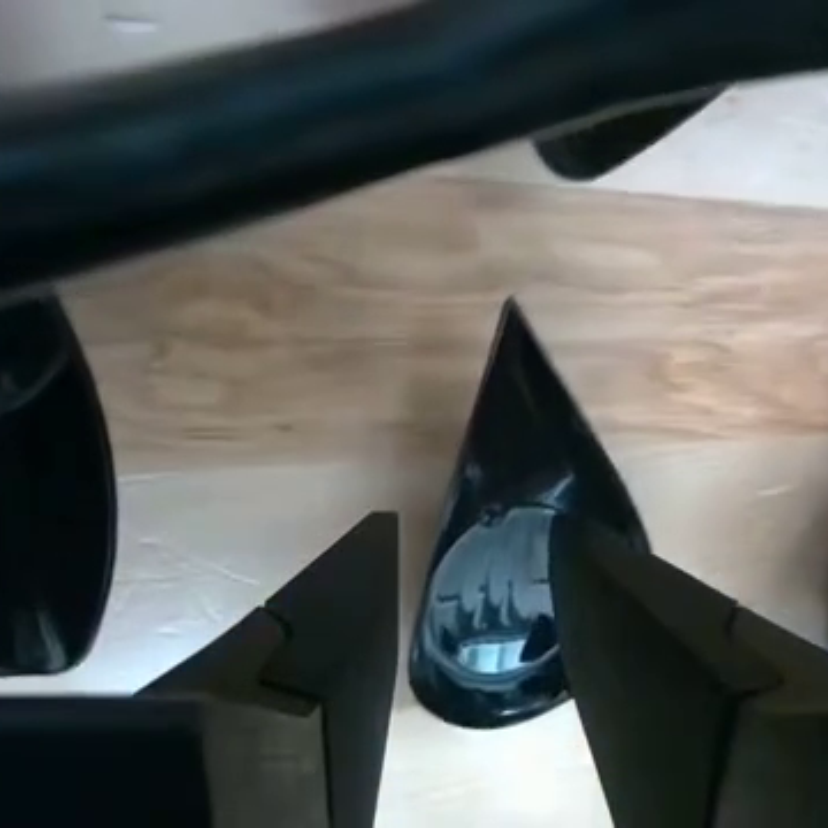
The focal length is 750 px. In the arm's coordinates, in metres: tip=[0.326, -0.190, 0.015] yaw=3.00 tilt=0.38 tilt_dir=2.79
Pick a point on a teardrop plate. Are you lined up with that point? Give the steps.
Teardrop plate: pixel (504, 564)
Going straight down, the gripper lands at: (447, 512)
Error right in the image ≈ 0.011 m
Error up in the image ≈ -0.012 m
Image right, in the arm's axes = (cos(yaw), sin(yaw)) = (cos(3.00), sin(3.00)) = (-0.990, 0.141)
Image up, in the arm's axes = (-sin(yaw), cos(yaw)) = (-0.141, -0.990)
Move = error right × image right + error up × image up = 0.011 × (-0.990, 0.141) + (-0.012) × (-0.141, -0.990) = (-0.009, 0.013) m
Target = tip + move = (0.326, -0.190) + (-0.009, 0.013) = (0.317, -0.177) m
Distance to move = √((-0.009)² + 0.013²) = 0.016 m
Lined up (within 0.02 m)? 0.016 < 0.02, so yes
